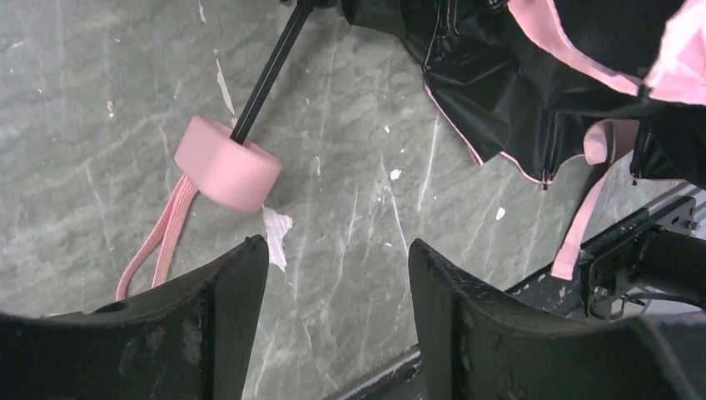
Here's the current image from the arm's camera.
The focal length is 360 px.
I'd like to know which is nearer the camera: the spot at pixel (144, 264) or the handle located at (226, 174). Tell me briefly. That's the handle located at (226, 174).
Which lies at a shorter distance from the camera: the spot at pixel (153, 179) or the spot at pixel (468, 215)? Tell me briefly. The spot at pixel (153, 179).
From where this photo was taken, how far away is the spot at pixel (408, 151)? Report lengths in meters. Tell me briefly. 0.227 m from the camera.
